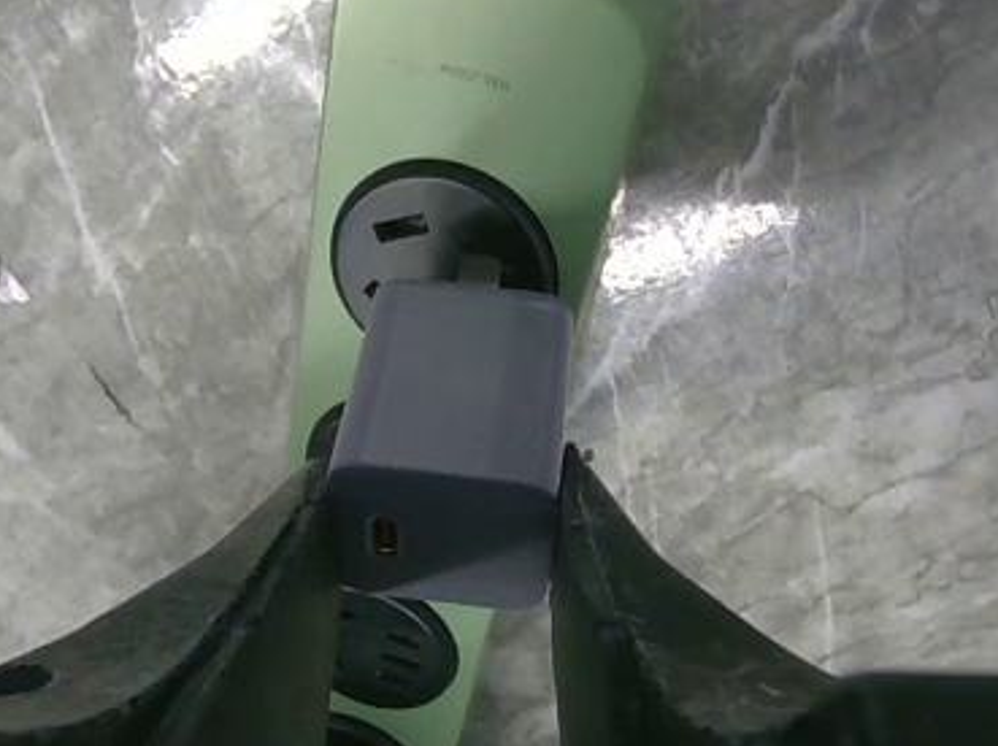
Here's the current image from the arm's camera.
If someone viewed this photo upside down, would the plug at <442, 490> look higher than the green power strip at <501, 36> to them? Yes.
Which of the plug at <442, 490> or the green power strip at <501, 36> leaves more empty space between itself and the top of the image? The plug.
